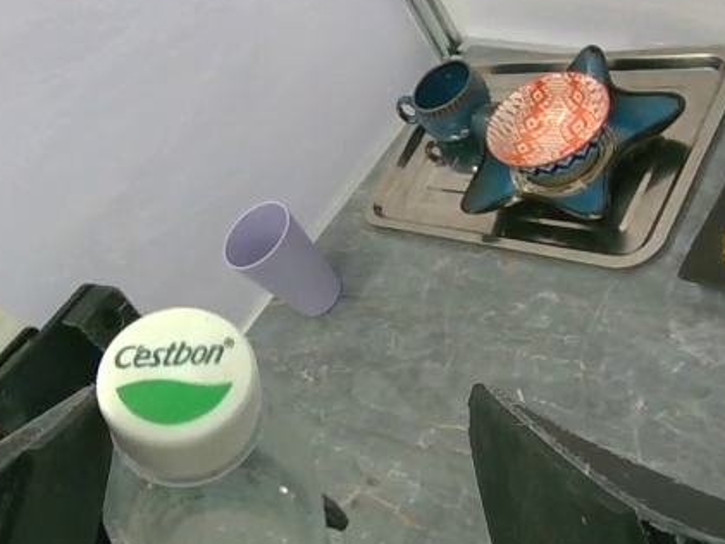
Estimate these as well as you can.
1. Could you work out the distance between the round green-and-white screw cap at pixel 179,391 and the spot at 439,438? (in cm)
51.9 centimetres
2. Locate a blue star-shaped dish and estimate the distance from the camera (cm).
641,112, 65.9 centimetres
3. How far off is the spot at 484,324 from whoever took this picture? (in cm)
66.1 centimetres
4. Can you see a red-patterned bowl? Answer yes or no.
yes
